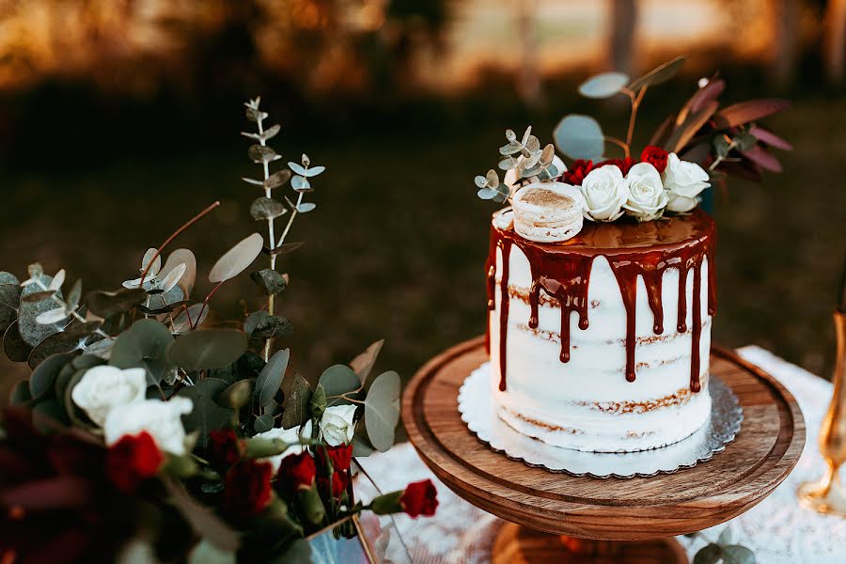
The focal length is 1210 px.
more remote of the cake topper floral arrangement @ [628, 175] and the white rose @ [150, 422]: The cake topper floral arrangement
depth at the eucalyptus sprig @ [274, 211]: 81.7 cm
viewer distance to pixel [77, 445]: 66.1 cm
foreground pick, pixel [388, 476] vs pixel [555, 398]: Pixel [555, 398]
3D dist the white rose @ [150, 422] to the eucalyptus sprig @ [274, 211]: 20.3 cm
